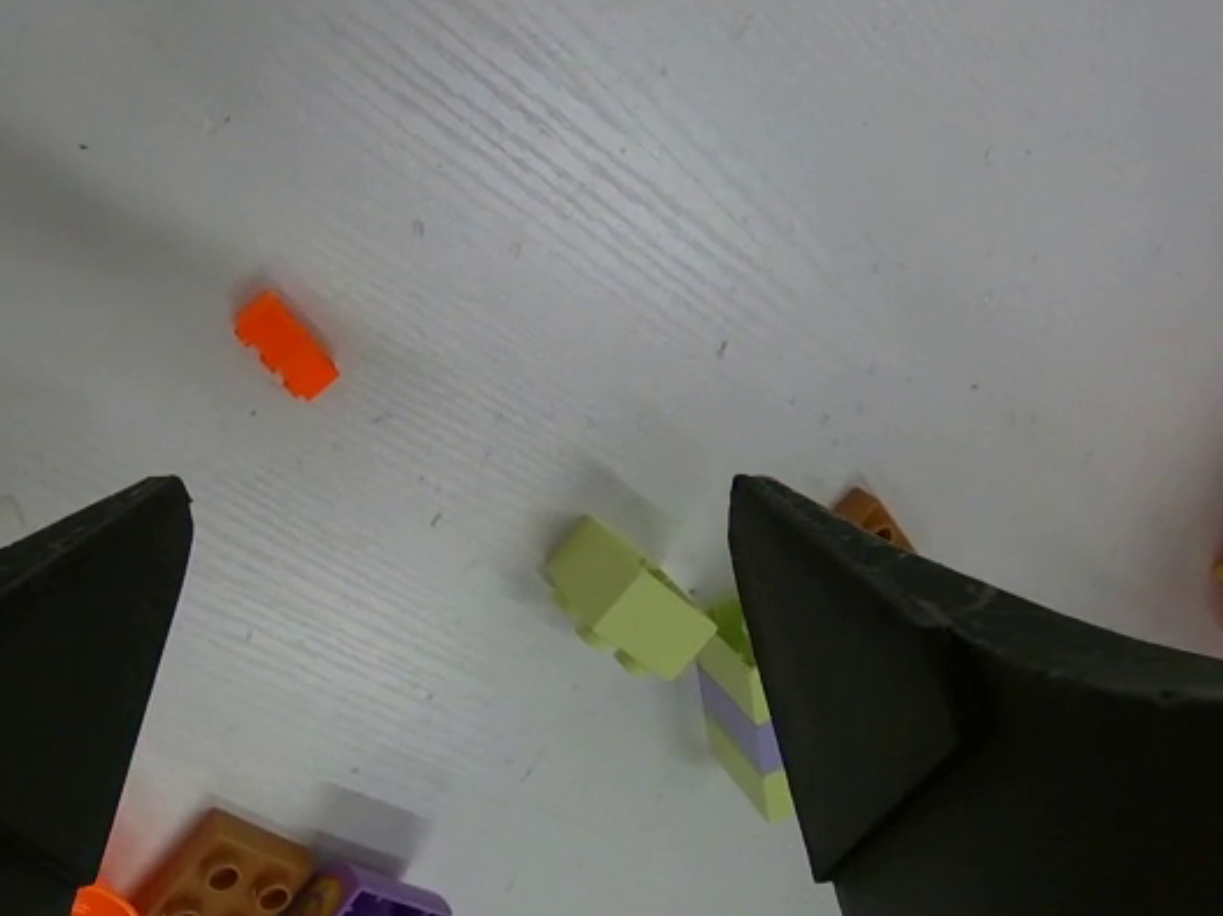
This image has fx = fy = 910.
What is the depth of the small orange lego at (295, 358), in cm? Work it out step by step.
True size ≈ 2.5 cm
Opposite edges: (247, 303), (324, 390)
Size in the image = √((324 − 247)² + (390 − 303)²) = 116 px
Depth = focal length × true size / size in the image = 910 × 2.5 / 116 = 19.6 cm
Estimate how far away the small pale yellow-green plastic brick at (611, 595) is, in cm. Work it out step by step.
True size ≈ 4.3 cm
Opposite edges: (559, 549), (688, 662)
Size in the image = √((688 − 559)² + (662 − 549)²) = 171 px
Depth = focal length × true size / size in the image = 910 × 4.3 / 171 = 22.9 cm
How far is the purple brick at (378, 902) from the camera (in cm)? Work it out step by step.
True size ≈ 3.9 cm
Opposite edges: (296, 902), (442, 902)
Size in the image = 442 − 296 = 146 px
Depth = focal length × true size / size in the image = 910 × 3.9 / 146 = 24.3 cm
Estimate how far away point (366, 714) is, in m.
0.24
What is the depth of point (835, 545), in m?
0.11
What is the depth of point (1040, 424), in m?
0.29
